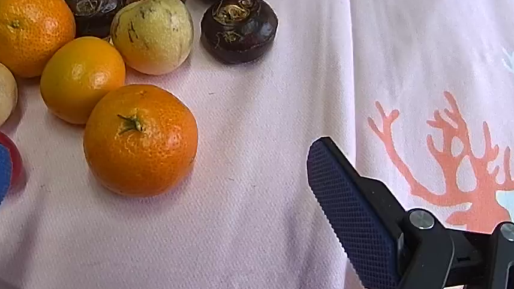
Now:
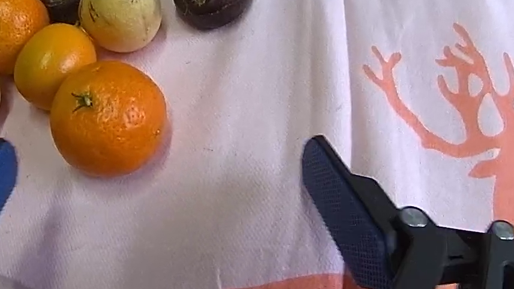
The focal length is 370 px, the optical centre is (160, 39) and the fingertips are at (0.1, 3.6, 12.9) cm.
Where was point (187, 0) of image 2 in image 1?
[219, 35]
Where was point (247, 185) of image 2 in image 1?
[264, 215]
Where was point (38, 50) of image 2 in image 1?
[71, 60]
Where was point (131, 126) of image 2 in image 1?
[174, 153]
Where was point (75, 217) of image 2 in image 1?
[94, 233]
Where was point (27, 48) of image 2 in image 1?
[59, 56]
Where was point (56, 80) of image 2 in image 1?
[91, 95]
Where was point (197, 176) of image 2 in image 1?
[218, 203]
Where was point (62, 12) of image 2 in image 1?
[88, 23]
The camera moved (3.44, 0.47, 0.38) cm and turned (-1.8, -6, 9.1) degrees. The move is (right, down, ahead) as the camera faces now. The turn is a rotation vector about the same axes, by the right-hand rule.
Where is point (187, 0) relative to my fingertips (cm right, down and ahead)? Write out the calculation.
Same point in image 1: (219, 35)
Lens distortion: small
With the camera's turn undone = (219, 35) rotated by (1.8, 6, -9.1) degrees = (257, 11)
Disparity in x = 257 − 187 = 70 px
Pixels from centre = 257 − 160 = 97 px
Depth = (focal length × move right − pixels from centre × move ahead) ÷ disparity = (370 × 3.44 − 97 × 0.38) ÷ 70 = (1272.8 − 36.86) ÷ 70 = 1235.94 ÷ 70 = 17.7 cm
Right of the camera = (x − centre x) × depth ÷ focal length = (187 − 160) × 17.7 ÷ 370 = 1.3 cm
Down from the camera = (y − centre y) × depth ÷ focal length = (0 − 39) × 17.7 ÷ 370 = -1.9 cm
From the fingertips = (right, down, depth) − fingertips = (1.3, -1.9, 17.7) − (0.1, 3.6, 12.9) = (1.2, -5.5, 4.8) cm
Between the fingers? no
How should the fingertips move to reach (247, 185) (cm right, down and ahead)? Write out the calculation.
Same point in image 1: (264, 215)
Lens distortion: too large to triangulate
Depth by eye ≈ 12.6 cm
Right of the camera ≈ 3.2 cm
Down from the camera ≈ 5.4 cm
From the fingertips = (right, down, depth) − fingertips = (3.2, 5.4, 12.6) − (0.1, 3.6, 12.9) = (3.1, 1.8, -0.3) cm
Between the fingers? maybe
